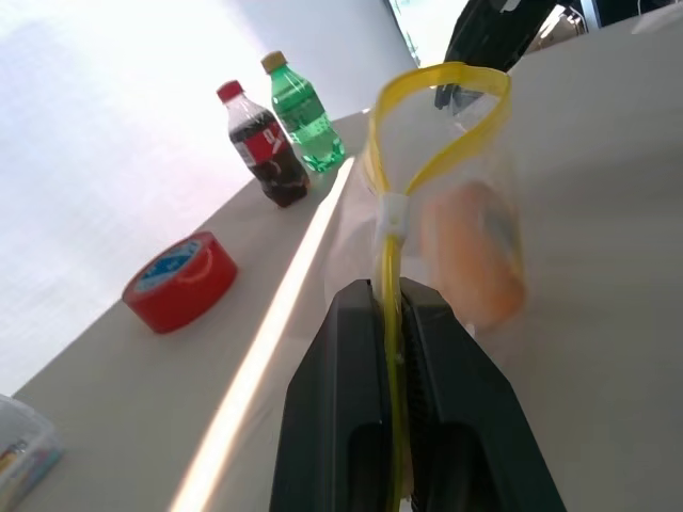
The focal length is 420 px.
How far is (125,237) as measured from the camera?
81.1 centimetres

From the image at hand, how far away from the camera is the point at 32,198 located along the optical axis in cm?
68.7

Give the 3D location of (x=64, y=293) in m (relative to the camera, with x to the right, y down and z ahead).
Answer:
(-0.488, 0.069, 0.730)

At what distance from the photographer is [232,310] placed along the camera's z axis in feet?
1.299

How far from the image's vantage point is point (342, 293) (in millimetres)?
83

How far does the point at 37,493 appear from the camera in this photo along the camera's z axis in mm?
308

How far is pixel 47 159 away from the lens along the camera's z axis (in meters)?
0.700

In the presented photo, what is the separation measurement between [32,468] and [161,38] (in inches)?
31.46

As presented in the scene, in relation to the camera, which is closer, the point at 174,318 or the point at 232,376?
the point at 232,376

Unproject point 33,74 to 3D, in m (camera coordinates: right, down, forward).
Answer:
(-0.505, -0.297, 0.679)

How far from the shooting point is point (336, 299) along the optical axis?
8.1 centimetres

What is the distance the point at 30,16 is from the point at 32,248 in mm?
376

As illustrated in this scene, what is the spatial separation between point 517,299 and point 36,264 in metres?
0.776

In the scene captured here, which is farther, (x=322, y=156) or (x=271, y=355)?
(x=322, y=156)

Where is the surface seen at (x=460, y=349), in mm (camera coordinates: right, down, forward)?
(19, 15, 68)

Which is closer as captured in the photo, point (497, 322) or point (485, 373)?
point (485, 373)

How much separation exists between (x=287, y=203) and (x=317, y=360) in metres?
0.485

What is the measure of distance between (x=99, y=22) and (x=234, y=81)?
1.516ft

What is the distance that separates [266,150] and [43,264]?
1.602 ft

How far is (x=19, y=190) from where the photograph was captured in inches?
26.52

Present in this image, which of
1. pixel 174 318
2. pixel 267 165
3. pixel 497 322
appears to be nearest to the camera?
pixel 497 322

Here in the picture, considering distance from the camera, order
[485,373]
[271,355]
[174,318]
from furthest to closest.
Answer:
[174,318] → [271,355] → [485,373]

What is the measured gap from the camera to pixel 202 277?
0.419 meters
